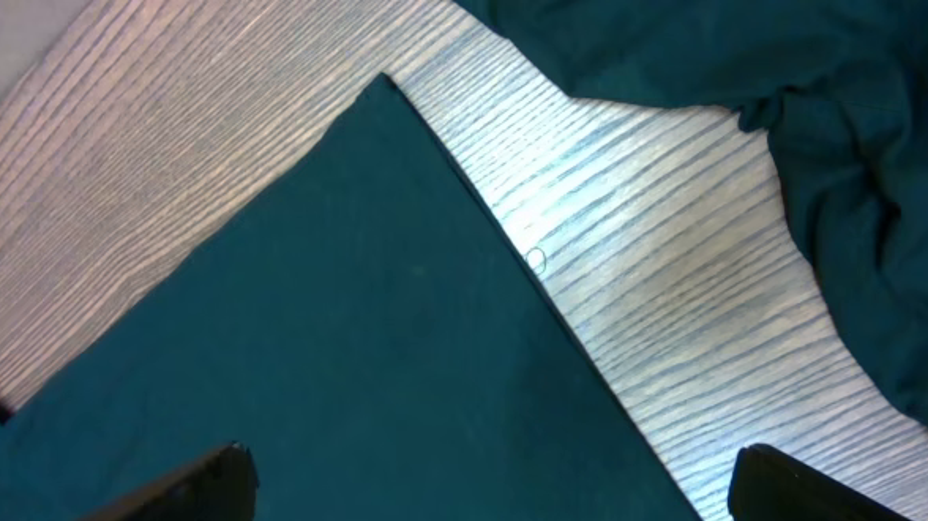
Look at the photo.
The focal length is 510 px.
Prompt: What is the forward (approach-axis) distance from the jaw tips to the fabric at column 351, row 340 (centimeters)?
Response: roughly 19.8 cm

Prompt: How far does the fabric at column 351, row 340 sit to either side of the jaws (centimeters)?
Response: left by 8.8 cm

